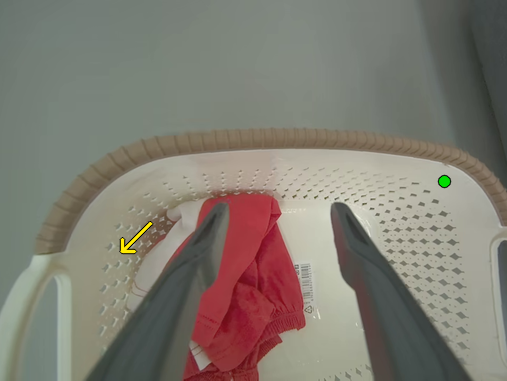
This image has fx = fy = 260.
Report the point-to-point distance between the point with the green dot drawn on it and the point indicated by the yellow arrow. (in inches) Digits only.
9.2
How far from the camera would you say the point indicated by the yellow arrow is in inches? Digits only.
7.0
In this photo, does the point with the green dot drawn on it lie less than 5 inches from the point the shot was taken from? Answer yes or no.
no
